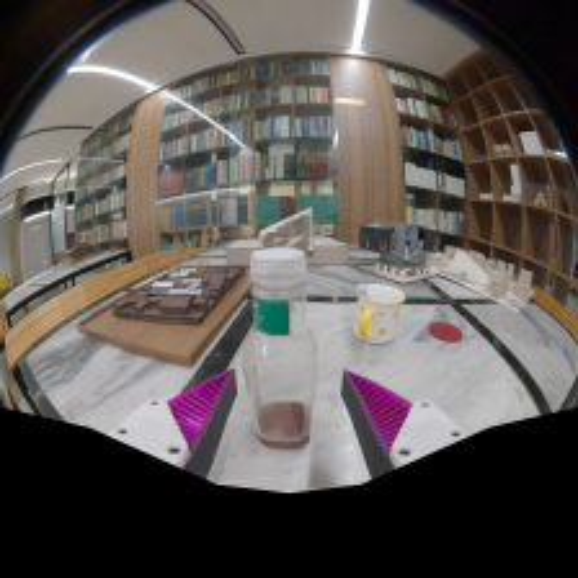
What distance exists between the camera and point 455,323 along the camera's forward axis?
17.25 inches

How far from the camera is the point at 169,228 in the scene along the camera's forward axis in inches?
100.98

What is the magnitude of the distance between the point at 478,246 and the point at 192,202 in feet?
11.921

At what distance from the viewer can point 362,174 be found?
2.093 m

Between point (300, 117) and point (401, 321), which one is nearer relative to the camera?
point (401, 321)

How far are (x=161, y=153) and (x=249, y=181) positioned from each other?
141.4 centimetres

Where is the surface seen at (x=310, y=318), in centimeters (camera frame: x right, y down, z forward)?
(4.9, 7.0, 51.4)

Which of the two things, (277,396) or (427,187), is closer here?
(277,396)

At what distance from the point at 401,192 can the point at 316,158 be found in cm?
99.6

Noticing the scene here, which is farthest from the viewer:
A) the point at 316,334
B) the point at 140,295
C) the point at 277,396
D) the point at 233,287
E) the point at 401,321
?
the point at 233,287

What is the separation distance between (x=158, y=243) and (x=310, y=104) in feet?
8.533

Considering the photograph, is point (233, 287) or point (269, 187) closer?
point (233, 287)

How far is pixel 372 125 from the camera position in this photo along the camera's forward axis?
6.147ft

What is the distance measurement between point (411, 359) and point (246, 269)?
68.8cm

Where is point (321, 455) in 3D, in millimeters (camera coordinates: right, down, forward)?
(35, 182, 193)

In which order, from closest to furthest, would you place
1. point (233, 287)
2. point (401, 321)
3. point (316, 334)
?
point (316, 334) → point (401, 321) → point (233, 287)

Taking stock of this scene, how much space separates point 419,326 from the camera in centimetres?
44.9

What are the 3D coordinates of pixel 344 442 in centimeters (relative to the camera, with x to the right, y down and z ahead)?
(6.3, 17.7, 20.8)

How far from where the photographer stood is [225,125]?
207.2 centimetres

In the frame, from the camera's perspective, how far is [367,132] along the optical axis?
6.294 ft

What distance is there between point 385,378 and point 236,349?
264 millimetres

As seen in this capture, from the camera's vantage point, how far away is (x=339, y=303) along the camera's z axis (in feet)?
1.952

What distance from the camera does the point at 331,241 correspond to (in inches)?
44.86
